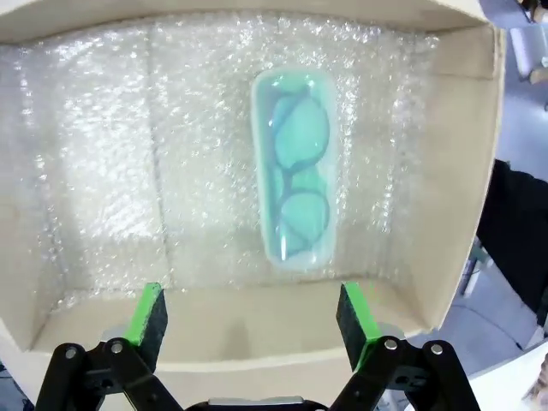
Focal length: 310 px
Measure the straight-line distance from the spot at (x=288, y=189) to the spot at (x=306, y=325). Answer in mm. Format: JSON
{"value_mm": 115}
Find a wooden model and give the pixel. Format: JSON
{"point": null}
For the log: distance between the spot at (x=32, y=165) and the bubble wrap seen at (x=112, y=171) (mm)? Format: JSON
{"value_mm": 80}
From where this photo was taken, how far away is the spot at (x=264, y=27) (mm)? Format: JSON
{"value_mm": 207}
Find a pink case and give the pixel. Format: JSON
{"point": null}
